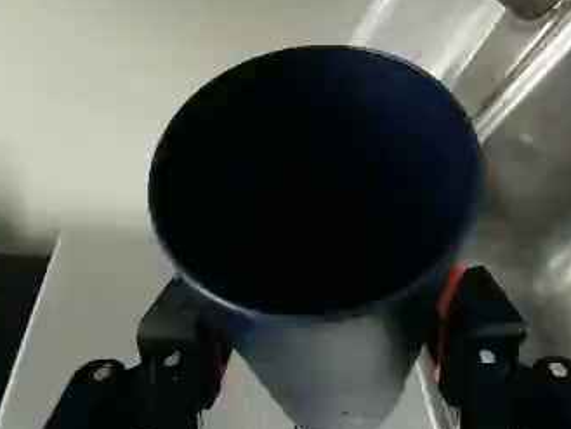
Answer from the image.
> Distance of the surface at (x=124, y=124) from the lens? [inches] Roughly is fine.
20in.
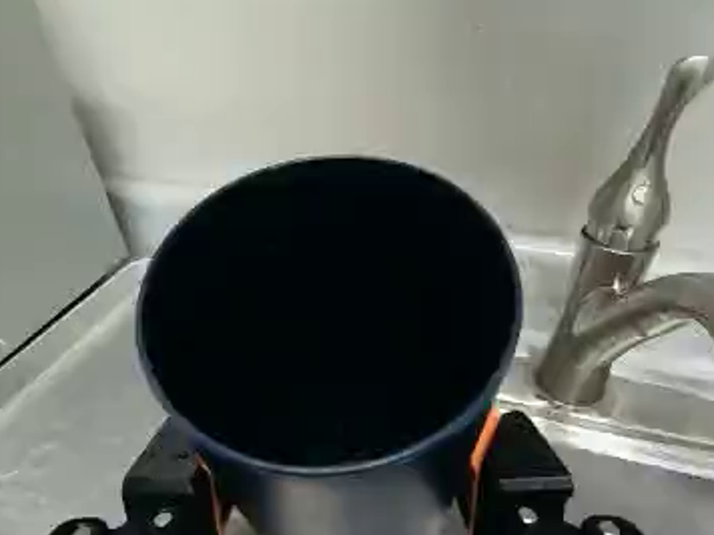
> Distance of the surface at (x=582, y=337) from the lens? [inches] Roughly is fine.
14in.
